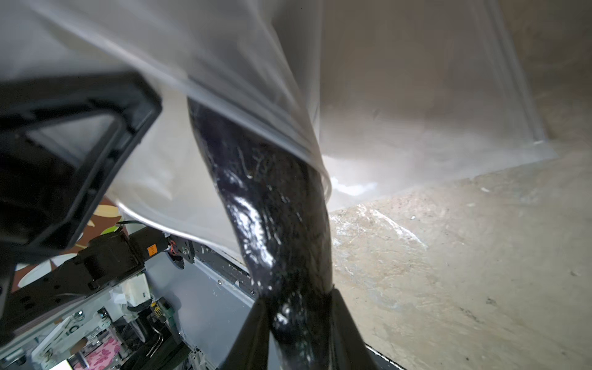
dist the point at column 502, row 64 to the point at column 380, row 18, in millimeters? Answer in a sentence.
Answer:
The 3D distance between the point at column 502, row 64 and the point at column 380, row 18 comes to 75 mm.
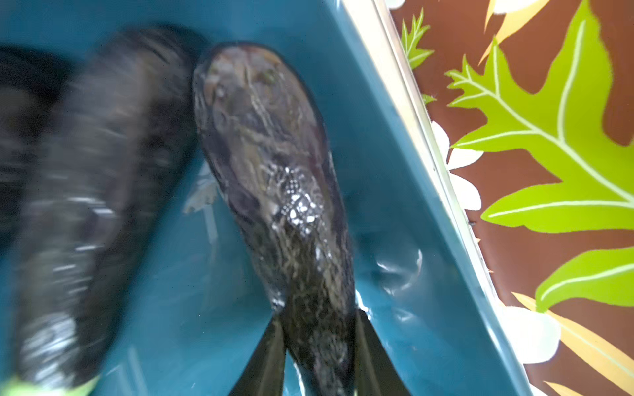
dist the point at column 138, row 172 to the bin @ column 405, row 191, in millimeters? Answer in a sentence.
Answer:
The 3D distance between the point at column 138, row 172 and the bin @ column 405, row 191 comes to 102 mm.
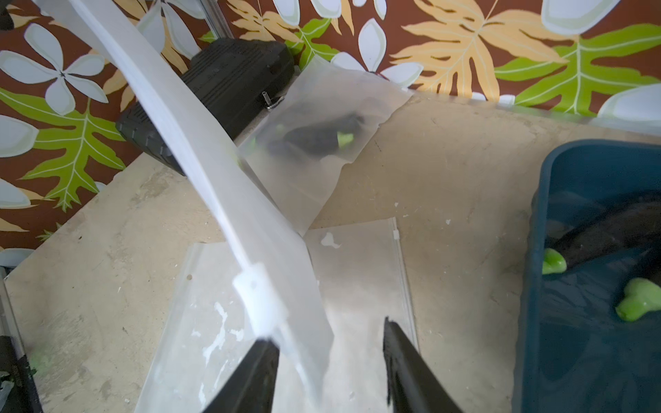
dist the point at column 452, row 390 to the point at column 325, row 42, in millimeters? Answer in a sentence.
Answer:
The 3D distance between the point at column 452, row 390 and the point at column 325, row 42 comes to 619 mm.
